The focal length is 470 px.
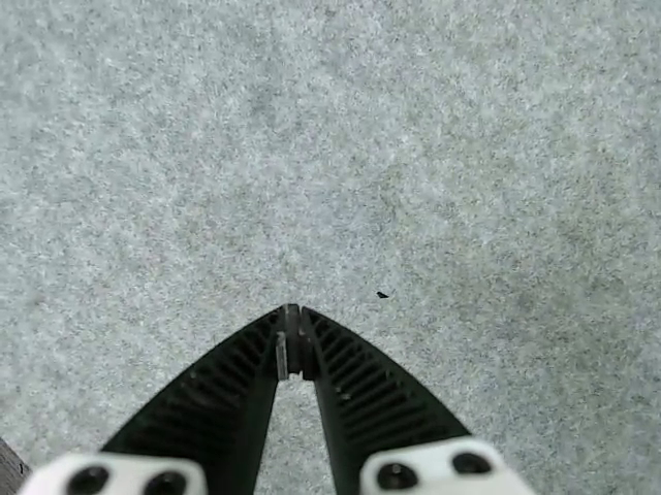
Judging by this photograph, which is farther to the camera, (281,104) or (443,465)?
(281,104)

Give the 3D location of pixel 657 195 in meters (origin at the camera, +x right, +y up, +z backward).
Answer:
(0.179, 0.025, -0.247)

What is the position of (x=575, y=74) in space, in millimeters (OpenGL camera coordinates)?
(134, 88, -246)

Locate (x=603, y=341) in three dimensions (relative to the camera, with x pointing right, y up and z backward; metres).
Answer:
(0.156, -0.054, -0.257)

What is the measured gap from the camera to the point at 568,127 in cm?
24.8

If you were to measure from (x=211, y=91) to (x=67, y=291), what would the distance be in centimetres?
13.8

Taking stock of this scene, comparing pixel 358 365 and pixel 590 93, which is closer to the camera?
pixel 358 365

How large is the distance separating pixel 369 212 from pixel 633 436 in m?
0.192

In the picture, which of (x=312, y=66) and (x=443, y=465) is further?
(x=312, y=66)

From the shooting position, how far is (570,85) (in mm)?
246

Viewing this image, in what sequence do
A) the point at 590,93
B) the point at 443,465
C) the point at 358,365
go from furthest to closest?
1. the point at 590,93
2. the point at 358,365
3. the point at 443,465

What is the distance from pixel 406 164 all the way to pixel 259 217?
0.275ft

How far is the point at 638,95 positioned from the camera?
0.804 ft

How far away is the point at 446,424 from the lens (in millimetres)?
86

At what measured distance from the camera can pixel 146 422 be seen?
0.284ft

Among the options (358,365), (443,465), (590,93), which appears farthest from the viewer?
(590,93)

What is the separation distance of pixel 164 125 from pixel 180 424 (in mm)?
201

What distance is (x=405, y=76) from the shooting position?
24.8 cm

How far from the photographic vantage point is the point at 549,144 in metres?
0.249

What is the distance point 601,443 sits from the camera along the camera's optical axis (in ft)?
0.859

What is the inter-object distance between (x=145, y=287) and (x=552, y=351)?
22.8cm

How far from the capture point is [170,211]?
0.259m

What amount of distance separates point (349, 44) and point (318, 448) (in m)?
0.222
